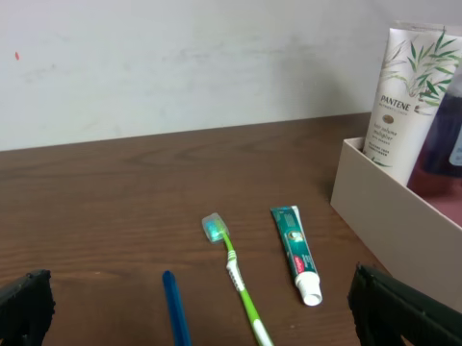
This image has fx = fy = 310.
Question: How long is the white Pantene tube located at 426,46 please?
[a] 9.6in
[b] 5.1in
Answer: b

Question: Depth of the small toothpaste tube located at 285,214 from the viewer?
[a] 14.4in
[b] 29.0in
Answer: a

